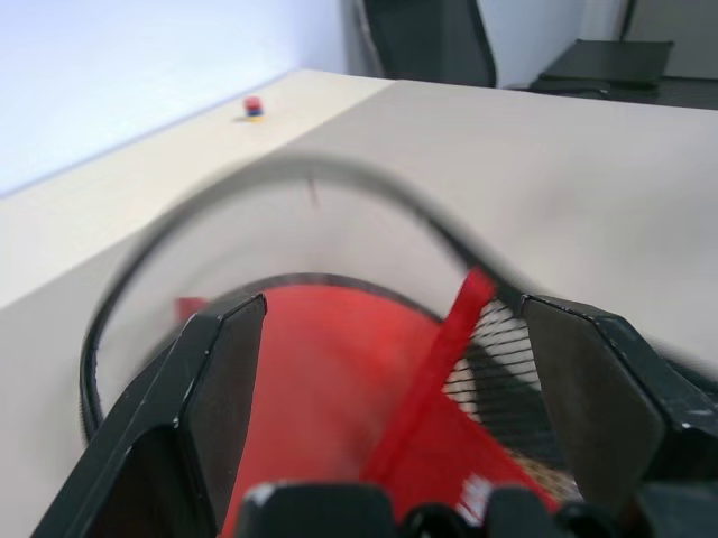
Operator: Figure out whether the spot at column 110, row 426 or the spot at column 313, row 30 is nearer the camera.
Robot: The spot at column 110, row 426 sits closer.
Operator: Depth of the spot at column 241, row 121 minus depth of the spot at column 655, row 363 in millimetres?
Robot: It's 523 millimetres farther away.
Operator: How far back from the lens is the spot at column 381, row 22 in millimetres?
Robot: Roughly 854 millimetres from the viewpoint.
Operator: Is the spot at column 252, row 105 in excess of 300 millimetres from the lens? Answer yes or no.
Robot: yes
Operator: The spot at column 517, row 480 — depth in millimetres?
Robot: Estimated at 143 millimetres.
